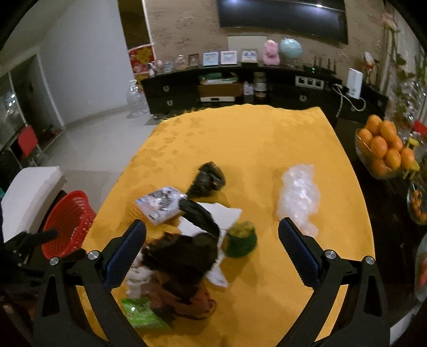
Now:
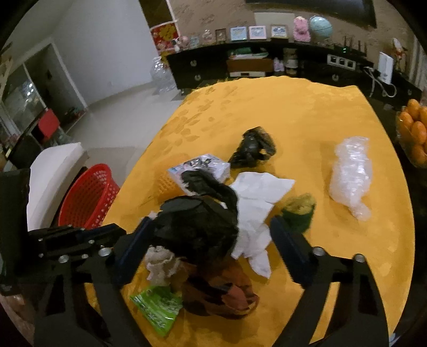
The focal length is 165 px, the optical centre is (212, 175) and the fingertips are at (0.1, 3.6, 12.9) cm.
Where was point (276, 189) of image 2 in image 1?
[225, 217]
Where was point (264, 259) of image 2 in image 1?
[219, 273]
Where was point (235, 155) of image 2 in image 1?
[192, 187]
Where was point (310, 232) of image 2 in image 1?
[258, 250]
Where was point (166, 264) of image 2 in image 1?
[143, 284]
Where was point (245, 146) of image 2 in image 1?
[199, 179]
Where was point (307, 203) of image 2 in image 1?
[246, 228]
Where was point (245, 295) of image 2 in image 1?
[206, 299]
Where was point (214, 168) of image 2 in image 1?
[173, 199]
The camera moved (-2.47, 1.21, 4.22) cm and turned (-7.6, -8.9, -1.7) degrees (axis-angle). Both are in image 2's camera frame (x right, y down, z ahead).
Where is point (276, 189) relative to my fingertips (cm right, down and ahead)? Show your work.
In image 1: (225, 217)
Lens distortion: too large to triangulate
Depth ≈ 18.2 cm
Right of the camera ≈ 7.5 cm
Down from the camera ≈ 1.6 cm
Offset = (right, down, depth) − fingertips = (7.5, 1.6, 18.2) − (0.1, 3.6, 12.9) = (7.4, -2.0, 5.3) cm
Between the fingers? no
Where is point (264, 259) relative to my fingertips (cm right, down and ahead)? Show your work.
In image 1: (219, 273)
Lens distortion: too large to triangulate
Depth ≈ 15.5 cm
Right of the camera ≈ 5.6 cm
Down from the camera ≈ 9.0 cm
Offset = (right, down, depth) − fingertips = (5.6, 9.0, 15.5) − (0.1, 3.6, 12.9) = (5.5, 5.4, 2.6) cm
Between the fingers? no
